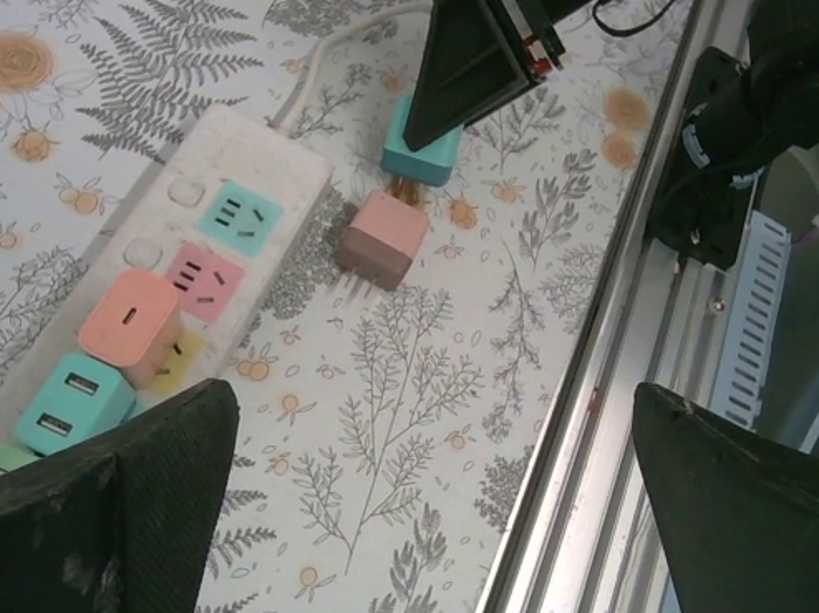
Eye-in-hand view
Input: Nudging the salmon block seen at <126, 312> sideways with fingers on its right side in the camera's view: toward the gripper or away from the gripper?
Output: away from the gripper
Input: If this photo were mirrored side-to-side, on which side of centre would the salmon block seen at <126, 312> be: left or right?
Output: right
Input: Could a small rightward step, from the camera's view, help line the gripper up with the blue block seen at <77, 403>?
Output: no
